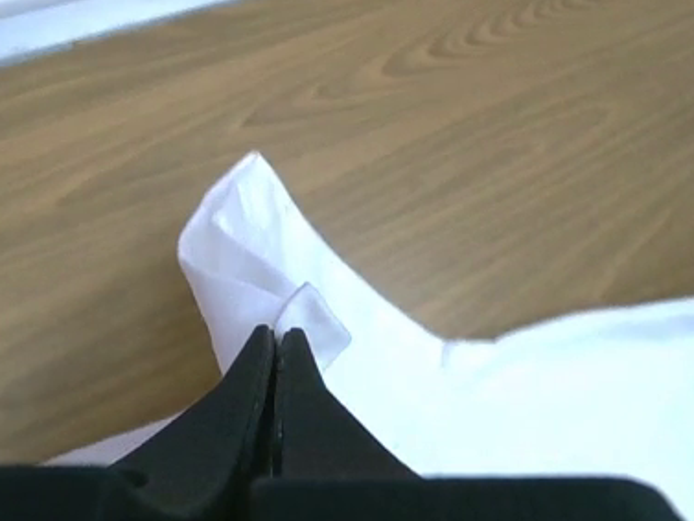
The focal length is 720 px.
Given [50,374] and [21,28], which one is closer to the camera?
[50,374]

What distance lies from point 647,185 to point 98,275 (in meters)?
0.33

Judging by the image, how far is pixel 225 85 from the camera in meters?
0.36

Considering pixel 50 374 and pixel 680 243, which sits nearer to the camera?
pixel 50 374

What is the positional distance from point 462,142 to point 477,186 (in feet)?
0.09

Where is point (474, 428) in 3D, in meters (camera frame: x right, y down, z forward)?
(0.062, 0.083, 0.360)

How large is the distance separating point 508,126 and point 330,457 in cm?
37.2

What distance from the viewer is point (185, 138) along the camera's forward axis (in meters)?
0.34

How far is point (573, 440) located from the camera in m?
0.38

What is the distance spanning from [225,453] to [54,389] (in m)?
0.24

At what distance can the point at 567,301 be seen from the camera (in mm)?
406

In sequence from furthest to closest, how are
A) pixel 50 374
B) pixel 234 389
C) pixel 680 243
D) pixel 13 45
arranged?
1. pixel 680 243
2. pixel 13 45
3. pixel 50 374
4. pixel 234 389

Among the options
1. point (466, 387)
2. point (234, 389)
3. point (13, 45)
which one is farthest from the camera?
point (466, 387)

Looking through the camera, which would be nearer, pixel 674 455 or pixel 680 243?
pixel 674 455

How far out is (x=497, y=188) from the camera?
1.345 ft

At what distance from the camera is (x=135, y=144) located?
334mm

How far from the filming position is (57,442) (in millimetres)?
285

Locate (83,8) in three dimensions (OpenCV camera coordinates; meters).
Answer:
(-0.129, -0.124, 0.344)

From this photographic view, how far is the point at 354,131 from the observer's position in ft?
1.26

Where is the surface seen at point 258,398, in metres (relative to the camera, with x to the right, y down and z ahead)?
(-0.013, 0.020, 0.103)

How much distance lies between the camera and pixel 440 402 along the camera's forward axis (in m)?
0.36

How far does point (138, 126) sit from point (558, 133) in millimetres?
249

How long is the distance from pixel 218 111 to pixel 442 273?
0.14 m
